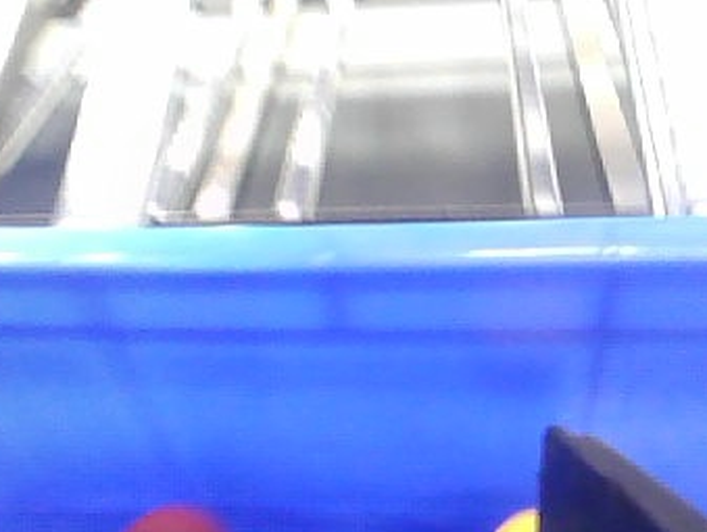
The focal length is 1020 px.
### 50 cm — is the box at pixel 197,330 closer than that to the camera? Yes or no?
yes

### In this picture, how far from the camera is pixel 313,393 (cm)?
31.6 cm

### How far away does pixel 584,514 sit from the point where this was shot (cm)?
10.5 cm

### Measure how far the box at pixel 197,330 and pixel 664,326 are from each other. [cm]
12.5 cm

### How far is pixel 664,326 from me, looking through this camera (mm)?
280 mm

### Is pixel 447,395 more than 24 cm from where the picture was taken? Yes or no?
yes

